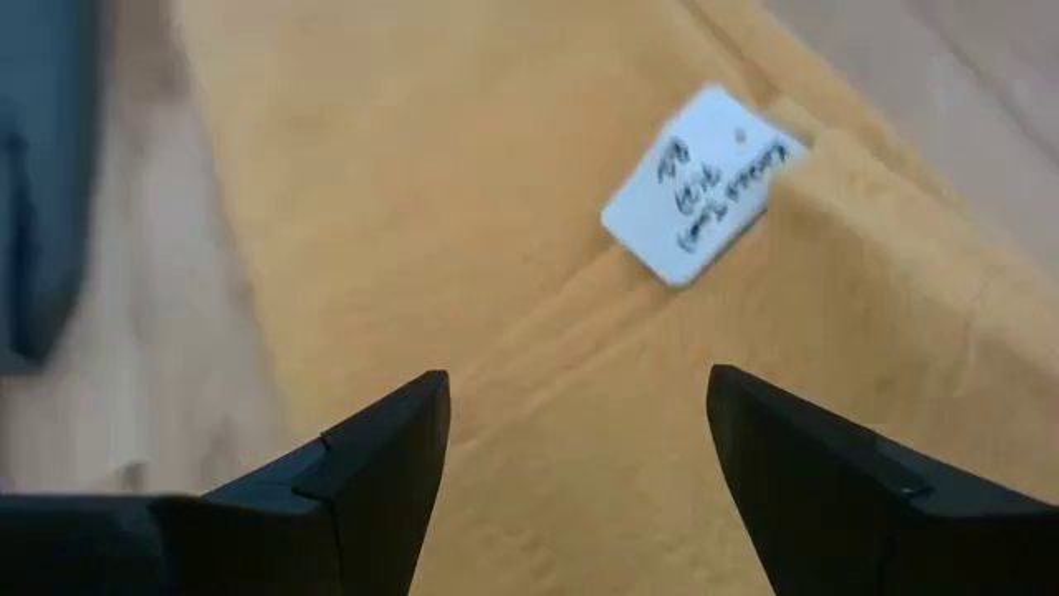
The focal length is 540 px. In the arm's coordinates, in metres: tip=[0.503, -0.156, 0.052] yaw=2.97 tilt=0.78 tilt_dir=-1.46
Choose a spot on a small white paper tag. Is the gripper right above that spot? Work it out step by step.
Small white paper tag: pixel (704, 186)
Spot straight below the gripper: (614, 432)
Gap right in the image ≈ 0.033 m
Gap up in the image ≈ 0.064 m
Image right, in the arm's axes = (cos(yaw), sin(yaw)) = (cos(2.97), sin(2.97)) = (-0.985, 0.171)
Image up, in the arm's axes = (-sin(yaw), cos(yaw)) = (-0.171, -0.985)
Move = gap right × image right + gap up × image up = 0.033 × (-0.985, 0.171) + 0.064 × (-0.171, -0.985) = (-0.043, -0.057) m
Target = tip + move = (0.503, -0.156) + (-0.043, -0.057) = (0.460, -0.213) m
Length of the move = √((-0.043)² + (-0.057)²) = 0.071 m
Lined up (within 0.02 m)? 0.071 ≥ 0.02, so no
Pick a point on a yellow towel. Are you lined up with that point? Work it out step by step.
Yellow towel: pixel (497, 282)
Spot straight below the gripper: (614, 432)
Gap right in the image ≈ -0.035 m
Gap up in the image ≈ 0.050 m
Image right, in the arm's axes = (cos(yaw), sin(yaw)) = (cos(2.97), sin(2.97)) = (-0.985, 0.171)
Image up, in the arm's axes = (-sin(yaw), cos(yaw)) = (-0.171, -0.985)
Move = gap right × image right + gap up × image up = -0.035 × (-0.985, 0.171) + 0.050 × (-0.171, -0.985) = (0.026, -0.055) m
Target = tip + move = (0.503, -0.156) + (0.026, -0.055) = (0.529, -0.211) m
Length of the move = √(0.026² + (-0.055)²) = 0.061 m
Lined up (within 0.02 m)? 0.061 ≥ 0.02, so no
